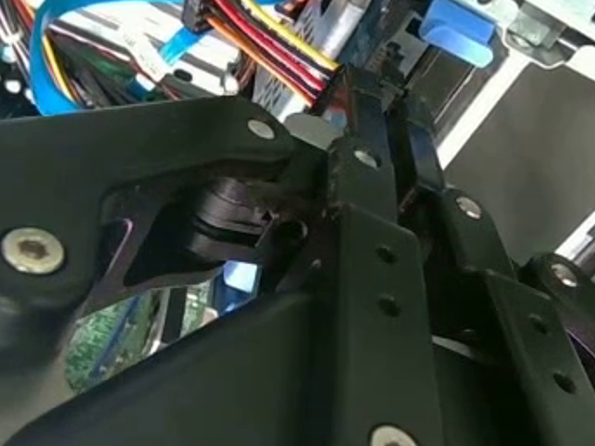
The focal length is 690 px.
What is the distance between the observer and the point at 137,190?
9.3cm

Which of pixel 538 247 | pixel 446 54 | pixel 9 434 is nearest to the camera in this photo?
pixel 9 434

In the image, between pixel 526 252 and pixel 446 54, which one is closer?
pixel 446 54

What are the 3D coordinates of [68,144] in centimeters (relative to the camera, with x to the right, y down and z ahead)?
(-3.0, -1.0, 9.0)

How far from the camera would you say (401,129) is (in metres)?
0.149

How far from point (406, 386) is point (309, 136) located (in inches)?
2.51

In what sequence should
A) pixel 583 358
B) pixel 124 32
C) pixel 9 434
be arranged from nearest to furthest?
pixel 9 434, pixel 583 358, pixel 124 32

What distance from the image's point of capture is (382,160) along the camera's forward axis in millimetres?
125

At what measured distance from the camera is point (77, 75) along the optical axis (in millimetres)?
262

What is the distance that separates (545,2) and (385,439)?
104 millimetres

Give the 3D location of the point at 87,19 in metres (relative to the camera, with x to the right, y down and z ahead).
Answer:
(-0.095, -0.092, 0.309)

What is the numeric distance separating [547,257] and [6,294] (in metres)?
0.093

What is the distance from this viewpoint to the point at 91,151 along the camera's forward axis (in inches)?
3.59

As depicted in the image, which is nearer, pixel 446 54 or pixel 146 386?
pixel 146 386

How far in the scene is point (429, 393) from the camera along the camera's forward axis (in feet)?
0.247

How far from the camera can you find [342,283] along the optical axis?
85 millimetres

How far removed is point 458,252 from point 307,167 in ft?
0.097

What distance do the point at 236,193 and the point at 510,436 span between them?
0.054m

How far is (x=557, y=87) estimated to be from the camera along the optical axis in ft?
0.784

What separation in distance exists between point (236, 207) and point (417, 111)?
5.8cm

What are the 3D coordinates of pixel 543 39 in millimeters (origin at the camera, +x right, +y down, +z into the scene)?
(57, -42, 153)

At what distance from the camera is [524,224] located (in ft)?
0.697
